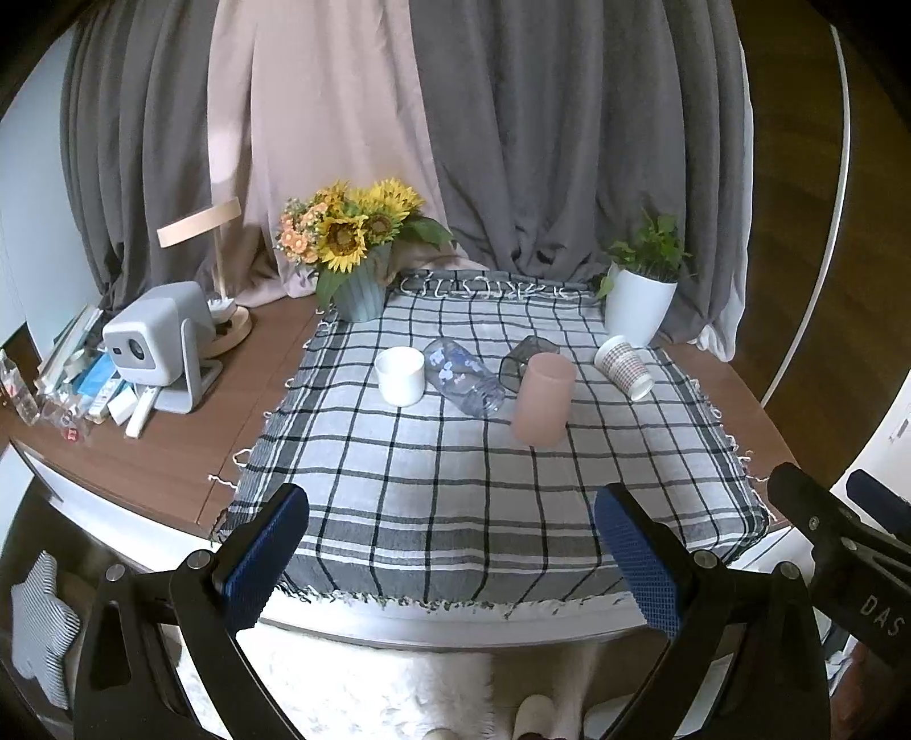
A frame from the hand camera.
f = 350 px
<question>If a scanner moves across this frame left to right, which of the white cup @ <399, 375> or the patterned paper cup @ <624, 366> gets scanned earlier?</question>
<answer>The white cup.</answer>
<question>Excluding the object nearer the left edge of the view, which one remains, the pink cup @ <543, 398> or the white cup @ <399, 375>?</question>
<answer>The pink cup.</answer>
